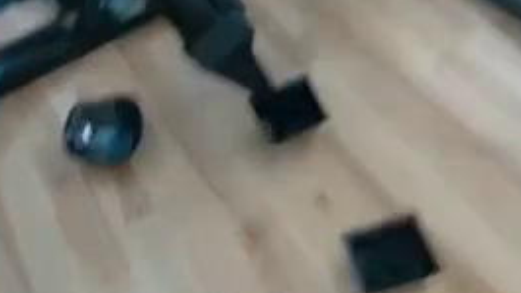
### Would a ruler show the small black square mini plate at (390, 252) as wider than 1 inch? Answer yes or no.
yes

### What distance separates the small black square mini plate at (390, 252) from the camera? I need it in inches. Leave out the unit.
20.0

